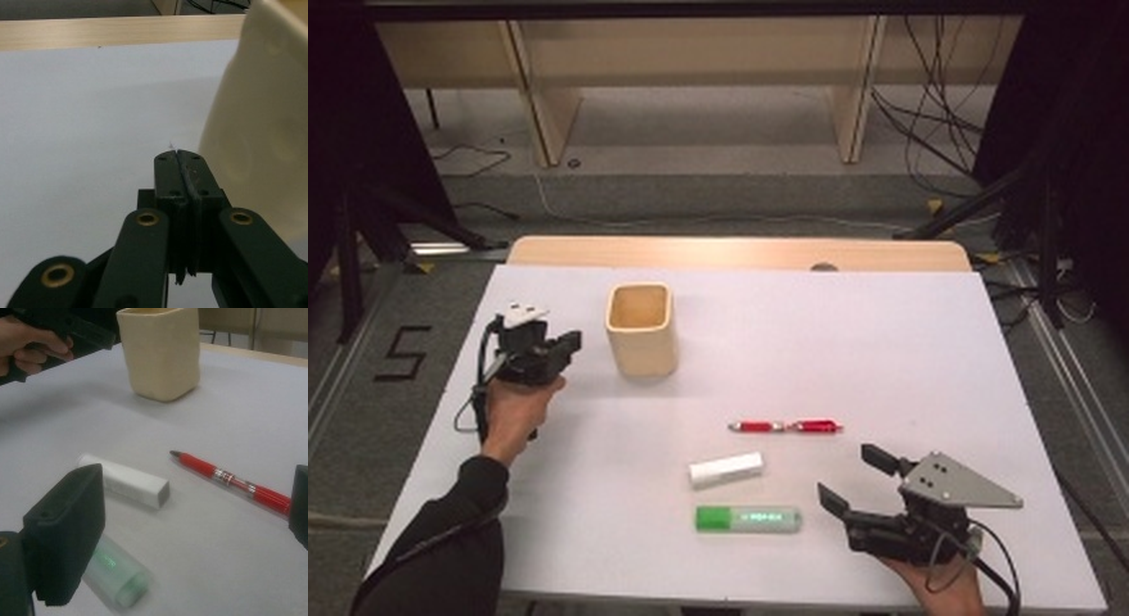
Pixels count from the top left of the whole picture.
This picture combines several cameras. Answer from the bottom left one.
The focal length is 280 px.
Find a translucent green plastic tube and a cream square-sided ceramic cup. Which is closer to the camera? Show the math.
Translucent green plastic tube: at (114, 571), depth ≈ 17.3 cm
Cream square-sided ceramic cup: at (161, 349), depth ≈ 33.5 cm
Comparison: 17.3 < 33.5
Answer: translucent green plastic tube
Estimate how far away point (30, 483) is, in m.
0.275
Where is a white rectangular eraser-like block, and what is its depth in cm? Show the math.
Position in the image: (123, 480)
Endpoints: (117, 495), (127, 466)
Apparent size = √((127 − 117)² + (495 − 466)²) = 31 px
Physical size ≈ 2.8 cm
Depth = focal length × physical size / apparent size = 280 × 2.8 / 31 = 25.3 cm
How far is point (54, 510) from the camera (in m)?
0.070
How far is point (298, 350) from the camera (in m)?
1.629
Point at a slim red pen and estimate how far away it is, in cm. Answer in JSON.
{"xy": [232, 483], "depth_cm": 23.7}
